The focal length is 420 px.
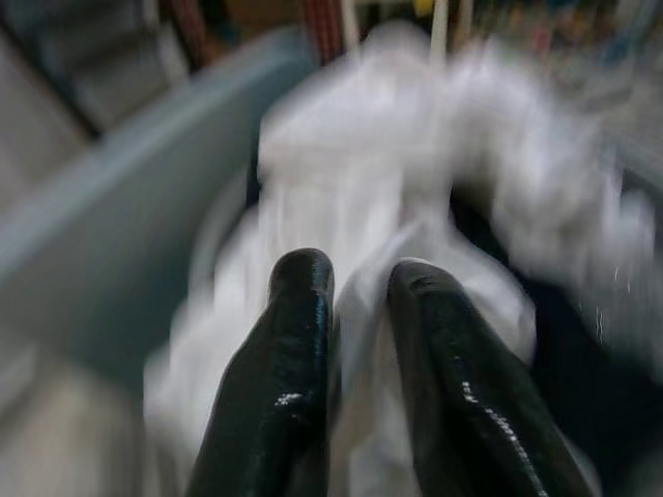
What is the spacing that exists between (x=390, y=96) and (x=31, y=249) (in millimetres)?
241

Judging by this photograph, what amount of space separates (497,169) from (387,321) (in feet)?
0.483

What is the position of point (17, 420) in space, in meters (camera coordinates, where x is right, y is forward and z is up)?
(-0.700, 0.917, -0.376)

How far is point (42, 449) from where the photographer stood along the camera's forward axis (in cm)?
86.8

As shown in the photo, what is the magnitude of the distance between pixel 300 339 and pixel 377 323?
28 mm

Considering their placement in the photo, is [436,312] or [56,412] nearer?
[436,312]

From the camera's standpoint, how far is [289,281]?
0.265 feet

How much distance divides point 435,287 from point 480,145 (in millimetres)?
154

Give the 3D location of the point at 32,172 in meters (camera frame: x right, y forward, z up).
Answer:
(-0.650, 0.891, 0.169)

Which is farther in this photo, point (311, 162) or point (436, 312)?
point (311, 162)

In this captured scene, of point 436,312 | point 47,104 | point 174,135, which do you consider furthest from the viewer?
point 47,104

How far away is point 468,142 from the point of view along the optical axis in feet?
0.685

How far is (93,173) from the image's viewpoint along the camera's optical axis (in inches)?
11.11

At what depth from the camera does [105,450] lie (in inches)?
33.63

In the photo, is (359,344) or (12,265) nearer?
(359,344)

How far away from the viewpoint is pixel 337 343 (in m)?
0.074

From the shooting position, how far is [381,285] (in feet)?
0.322

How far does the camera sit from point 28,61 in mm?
812

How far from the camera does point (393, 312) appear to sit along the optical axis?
0.281 ft

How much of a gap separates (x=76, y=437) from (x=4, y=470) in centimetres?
14.0

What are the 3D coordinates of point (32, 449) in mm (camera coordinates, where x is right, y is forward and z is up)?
(-632, 871, -417)

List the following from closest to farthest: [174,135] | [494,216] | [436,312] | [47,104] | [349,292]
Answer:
[436,312] < [349,292] < [494,216] < [174,135] < [47,104]

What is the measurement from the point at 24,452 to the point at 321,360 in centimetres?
111.1
